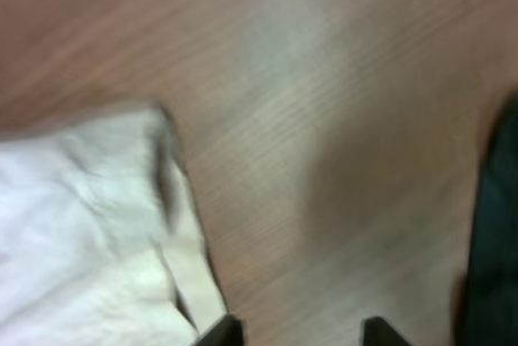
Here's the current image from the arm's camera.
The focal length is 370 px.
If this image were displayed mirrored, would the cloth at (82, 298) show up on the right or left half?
right
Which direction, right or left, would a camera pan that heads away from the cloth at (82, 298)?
right
